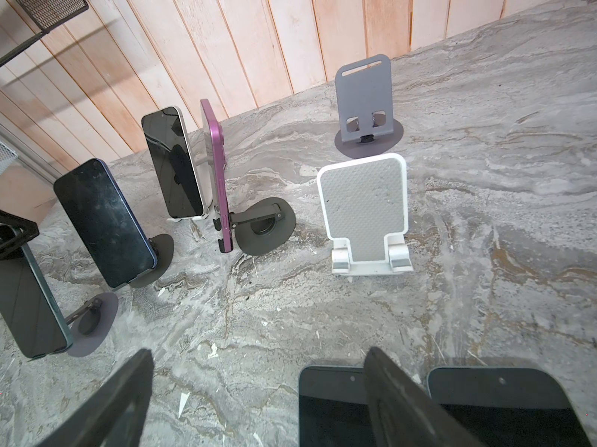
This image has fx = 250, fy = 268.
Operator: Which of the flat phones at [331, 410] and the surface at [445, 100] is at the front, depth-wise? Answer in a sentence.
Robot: From the camera's viewpoint, the closer of the flat phones at [331, 410] and the surface at [445, 100] is the flat phones at [331, 410].
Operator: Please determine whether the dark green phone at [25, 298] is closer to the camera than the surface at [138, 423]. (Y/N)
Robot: N
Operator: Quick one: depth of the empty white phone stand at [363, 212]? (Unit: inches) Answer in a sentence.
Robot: Along the camera's viewing axis, the empty white phone stand at [363, 212] is 8.8 in out.
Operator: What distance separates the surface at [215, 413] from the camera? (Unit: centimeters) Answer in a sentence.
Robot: From where the picture was taken, the surface at [215, 413] is about 21.6 cm away.
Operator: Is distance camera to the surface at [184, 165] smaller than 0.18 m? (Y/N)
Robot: N
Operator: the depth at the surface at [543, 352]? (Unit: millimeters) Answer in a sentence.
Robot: The surface at [543, 352] sits 199 mm from the camera.
